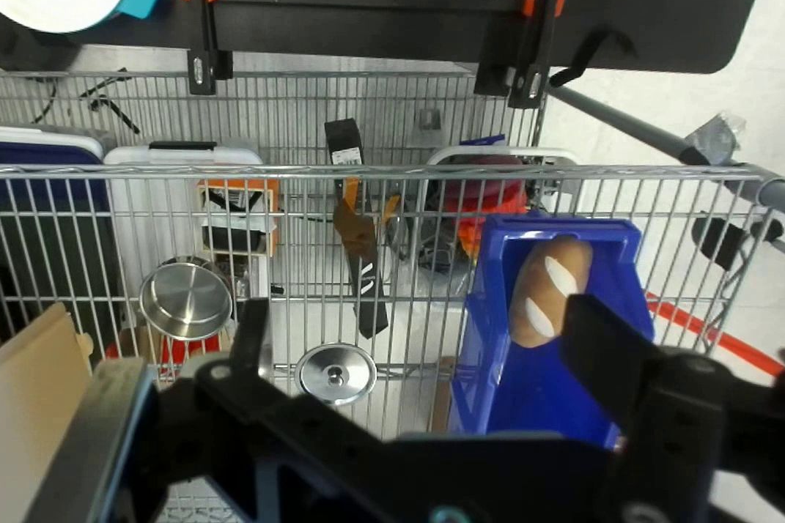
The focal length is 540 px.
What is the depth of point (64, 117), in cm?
124.9
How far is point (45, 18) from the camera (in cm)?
40.1
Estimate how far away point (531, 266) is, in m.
0.525
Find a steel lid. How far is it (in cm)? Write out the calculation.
Location: (337, 370)
Endpoints: (296, 374), (375, 374)
Span in the image = 375 - 296 = 79 px
True span ≈ 9.2 cm
Distance from the camera = focal length * true span / span in the image = 540 * 9.2 / 79 = 62.9 cm
